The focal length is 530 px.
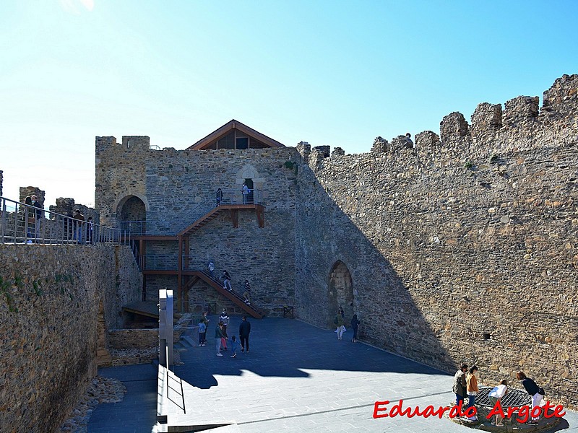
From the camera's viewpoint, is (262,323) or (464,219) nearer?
(464,219)

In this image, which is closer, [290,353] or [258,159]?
[290,353]

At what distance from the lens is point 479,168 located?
12031 millimetres

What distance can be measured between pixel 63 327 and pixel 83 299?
2326mm

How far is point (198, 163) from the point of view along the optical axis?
22.2 metres

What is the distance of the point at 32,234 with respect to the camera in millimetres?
10742

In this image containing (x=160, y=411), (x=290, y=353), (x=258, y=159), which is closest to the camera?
(x=160, y=411)

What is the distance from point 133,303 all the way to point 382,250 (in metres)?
10.6

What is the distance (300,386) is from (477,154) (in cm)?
654

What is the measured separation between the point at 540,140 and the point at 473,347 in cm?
475

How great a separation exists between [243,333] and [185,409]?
4964 mm

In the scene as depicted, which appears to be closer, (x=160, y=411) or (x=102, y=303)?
(x=160, y=411)

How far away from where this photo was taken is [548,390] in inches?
402

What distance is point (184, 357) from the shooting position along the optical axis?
14133 millimetres

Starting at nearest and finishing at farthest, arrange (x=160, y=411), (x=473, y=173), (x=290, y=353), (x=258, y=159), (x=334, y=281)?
(x=160, y=411) < (x=473, y=173) < (x=290, y=353) < (x=334, y=281) < (x=258, y=159)

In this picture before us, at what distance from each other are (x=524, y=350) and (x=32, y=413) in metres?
9.24

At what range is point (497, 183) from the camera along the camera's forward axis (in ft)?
37.9

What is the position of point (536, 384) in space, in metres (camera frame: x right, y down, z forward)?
(4.78, 3.24, 10.20)

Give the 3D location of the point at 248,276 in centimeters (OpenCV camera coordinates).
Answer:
(-166, 245, 2147)

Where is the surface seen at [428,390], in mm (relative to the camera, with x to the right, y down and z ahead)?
(2882, 3616, 10938)

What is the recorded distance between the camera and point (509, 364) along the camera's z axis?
11.1 metres

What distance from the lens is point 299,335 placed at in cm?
1712

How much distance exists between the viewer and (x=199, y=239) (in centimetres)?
2194
